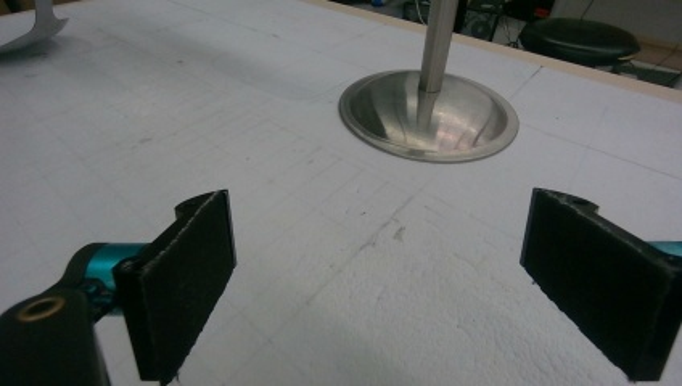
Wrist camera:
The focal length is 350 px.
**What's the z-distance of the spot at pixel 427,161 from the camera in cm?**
about 24.4 cm

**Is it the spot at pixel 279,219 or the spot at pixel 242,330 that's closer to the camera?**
the spot at pixel 242,330

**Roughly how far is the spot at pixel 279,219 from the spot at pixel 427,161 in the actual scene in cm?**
about 11.1 cm

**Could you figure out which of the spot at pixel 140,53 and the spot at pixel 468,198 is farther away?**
the spot at pixel 140,53

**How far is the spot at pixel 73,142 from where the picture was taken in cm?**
about 25.9 cm

